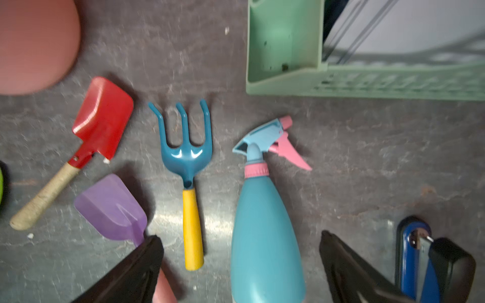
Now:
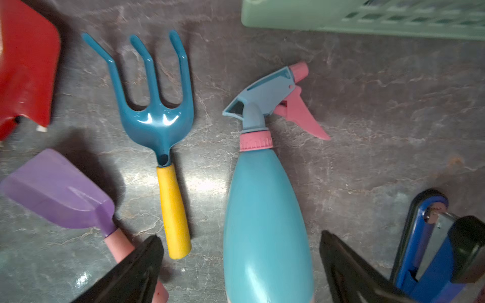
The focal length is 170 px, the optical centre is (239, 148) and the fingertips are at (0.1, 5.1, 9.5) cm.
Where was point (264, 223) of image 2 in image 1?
[261, 232]
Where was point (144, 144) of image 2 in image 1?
[175, 172]
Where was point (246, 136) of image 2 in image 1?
[249, 166]
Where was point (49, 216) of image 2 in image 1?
[99, 228]
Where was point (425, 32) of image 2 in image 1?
[374, 95]
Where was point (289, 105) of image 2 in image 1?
[279, 145]
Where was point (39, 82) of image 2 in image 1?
[112, 130]
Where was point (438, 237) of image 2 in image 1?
[424, 261]
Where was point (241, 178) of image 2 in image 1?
[245, 198]
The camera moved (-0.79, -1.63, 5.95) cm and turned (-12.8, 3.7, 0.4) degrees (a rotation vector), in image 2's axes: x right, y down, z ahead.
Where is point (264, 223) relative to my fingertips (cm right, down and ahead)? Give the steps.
Same point in image 1: (261, 232)
Lens distortion: small
Corrected for the turn = (261, 232) rotated by (12.8, -3.7, -0.4) degrees = (249, 188)
Disparity in y = 188 - 223 = -35 px
Pixels from centre = 188 - 148 = 40 px
Depth = (focal length * move down - pixels from centre * move ahead) / disparity = (170 * (-1.63) - 40 * 5.95) / (-35) = (-277.1 - 238) / (-35) = -515.1 / (-35) = 14.7 cm
Right of the camera ~ 2.1 cm
Down from the camera ~ 6.1 cm
Offset = (right, down, depth) - fingertips = (2.1, 6.1, 14.7) - (0.1, 5.1, 9.5) = (2.0, 1.0, 5.2) cm
Between the fingers? no
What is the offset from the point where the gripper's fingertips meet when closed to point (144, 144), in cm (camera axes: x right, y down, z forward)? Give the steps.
Same point in image 1: (175, 172)
Lens distortion: small
Corrected for the turn = (175, 172) rotated by (12.8, -3.7, -0.4) degrees = (163, 134)
Disparity in x = 163 - 144 = 19 px
Pixels from centre = 163 - 239 = -76 px
Depth = (focal length * move right - pixels from centre * move ahead) / disparity = (170 * (-0.79) - (-76) * 5.95) / 19 = (-134.3 - (-452.2)) / 19 = 317.9 / 19 = 16.7 cm
Right of the camera = (x - centre x) * depth / focal length = (144 - 239) * 16.7 / 170 = -9.3 cm
Down from the camera = (y - centre y) * depth / focal length = (144 - 148) * 16.7 / 170 = -0.4 cm
Offset = (right, down, depth) - fingertips = (-9.3, -0.4, 16.7) - (0.1, 5.1, 9.5) = (-9.4, -5.5, 7.2) cm
Between the fingers? no
